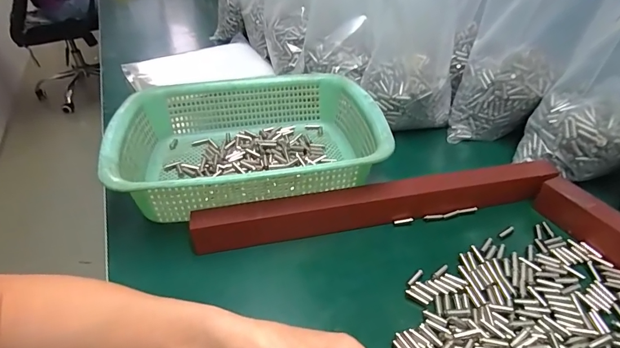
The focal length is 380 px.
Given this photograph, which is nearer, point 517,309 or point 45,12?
point 517,309

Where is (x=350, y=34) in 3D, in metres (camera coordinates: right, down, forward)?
(0.061, -0.213, 0.576)

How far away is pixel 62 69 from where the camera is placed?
7.316 feet

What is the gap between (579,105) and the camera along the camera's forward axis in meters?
0.425

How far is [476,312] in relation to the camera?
1.046 ft

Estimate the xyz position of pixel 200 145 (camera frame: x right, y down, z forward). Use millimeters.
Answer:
(-148, -39, 513)

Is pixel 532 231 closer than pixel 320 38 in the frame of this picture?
Yes

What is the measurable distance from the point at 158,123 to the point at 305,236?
267 millimetres

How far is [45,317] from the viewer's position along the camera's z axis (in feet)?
0.895

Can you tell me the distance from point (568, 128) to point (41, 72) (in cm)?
263.4

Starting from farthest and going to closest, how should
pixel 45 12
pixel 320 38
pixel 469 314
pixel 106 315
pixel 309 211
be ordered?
pixel 45 12
pixel 320 38
pixel 309 211
pixel 469 314
pixel 106 315

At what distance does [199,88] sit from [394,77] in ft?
0.876

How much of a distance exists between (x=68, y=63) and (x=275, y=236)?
240.2cm

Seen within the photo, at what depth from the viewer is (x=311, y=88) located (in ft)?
1.756

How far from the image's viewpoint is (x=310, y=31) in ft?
1.944

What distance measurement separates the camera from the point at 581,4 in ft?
1.367

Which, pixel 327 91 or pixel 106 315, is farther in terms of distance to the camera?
pixel 327 91

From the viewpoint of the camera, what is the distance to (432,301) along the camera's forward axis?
0.329 m

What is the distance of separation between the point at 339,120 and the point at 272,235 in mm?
222

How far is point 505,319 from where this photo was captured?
313mm

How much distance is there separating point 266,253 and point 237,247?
30 millimetres

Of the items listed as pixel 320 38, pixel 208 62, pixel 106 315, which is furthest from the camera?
pixel 208 62

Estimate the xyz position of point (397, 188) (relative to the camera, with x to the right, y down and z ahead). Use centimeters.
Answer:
(9.1, 1.5, 39.7)
